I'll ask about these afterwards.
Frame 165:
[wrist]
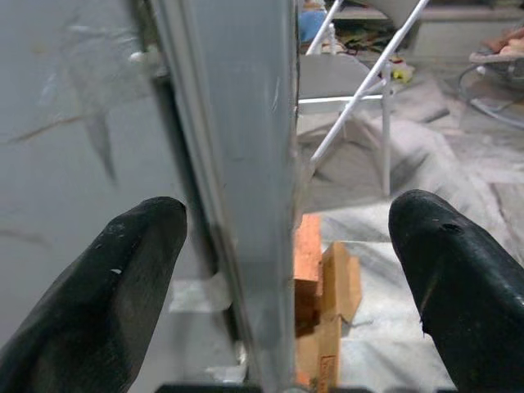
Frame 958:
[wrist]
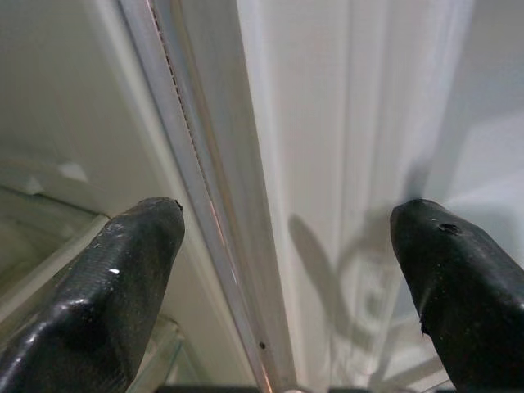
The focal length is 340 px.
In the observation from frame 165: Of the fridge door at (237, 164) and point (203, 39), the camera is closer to point (203, 39).
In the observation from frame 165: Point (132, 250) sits 2.7 in from the camera.
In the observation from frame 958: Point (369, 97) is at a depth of 4.4 in.
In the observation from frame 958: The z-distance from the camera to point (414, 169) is 4.9 in.
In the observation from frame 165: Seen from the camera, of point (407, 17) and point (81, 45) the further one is point (407, 17).
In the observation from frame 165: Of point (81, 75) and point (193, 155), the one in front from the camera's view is point (81, 75).
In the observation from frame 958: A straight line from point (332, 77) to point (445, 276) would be 2.9 in long.
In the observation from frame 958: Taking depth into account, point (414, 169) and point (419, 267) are 2.1 in apart.
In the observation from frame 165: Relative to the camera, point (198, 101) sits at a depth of 4.2 in.
